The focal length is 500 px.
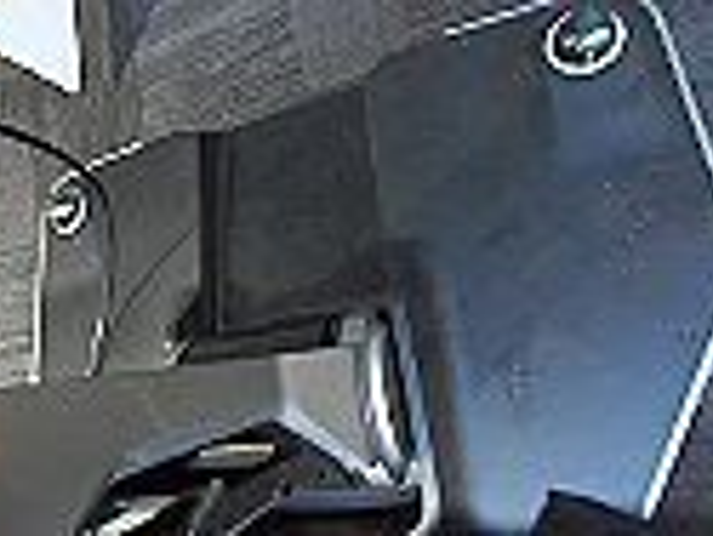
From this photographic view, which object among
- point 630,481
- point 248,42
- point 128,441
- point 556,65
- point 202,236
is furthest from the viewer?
point 248,42

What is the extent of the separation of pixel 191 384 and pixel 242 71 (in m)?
0.737

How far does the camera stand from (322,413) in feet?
0.896

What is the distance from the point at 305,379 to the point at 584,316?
0.223 metres

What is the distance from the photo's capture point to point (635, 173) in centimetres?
39.3

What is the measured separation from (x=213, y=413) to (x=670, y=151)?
14.68 inches

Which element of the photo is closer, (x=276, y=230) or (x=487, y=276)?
(x=487, y=276)

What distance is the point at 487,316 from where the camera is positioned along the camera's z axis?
15.70 inches

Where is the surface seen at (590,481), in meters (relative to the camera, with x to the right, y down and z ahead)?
(0.156, 0.145, 0.355)

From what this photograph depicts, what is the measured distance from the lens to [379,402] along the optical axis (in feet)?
1.059

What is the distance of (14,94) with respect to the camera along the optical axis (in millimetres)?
975

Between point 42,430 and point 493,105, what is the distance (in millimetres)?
415

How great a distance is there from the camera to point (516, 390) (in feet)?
1.250

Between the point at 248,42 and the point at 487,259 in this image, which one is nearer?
the point at 487,259

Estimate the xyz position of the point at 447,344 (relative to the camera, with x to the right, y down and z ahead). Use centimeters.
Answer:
(7.0, 6.1, 40.2)

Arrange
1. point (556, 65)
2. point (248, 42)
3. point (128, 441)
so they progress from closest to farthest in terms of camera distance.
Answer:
1. point (128, 441)
2. point (556, 65)
3. point (248, 42)

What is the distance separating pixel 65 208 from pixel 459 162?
1.437 feet

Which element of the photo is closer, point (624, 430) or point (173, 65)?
point (624, 430)

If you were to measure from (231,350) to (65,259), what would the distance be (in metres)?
0.306

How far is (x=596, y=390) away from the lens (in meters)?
0.367

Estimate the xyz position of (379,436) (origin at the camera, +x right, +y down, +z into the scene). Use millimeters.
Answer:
(14, 108, 321)

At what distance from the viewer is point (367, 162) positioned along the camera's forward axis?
49.9 cm

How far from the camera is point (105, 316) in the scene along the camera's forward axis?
508 mm
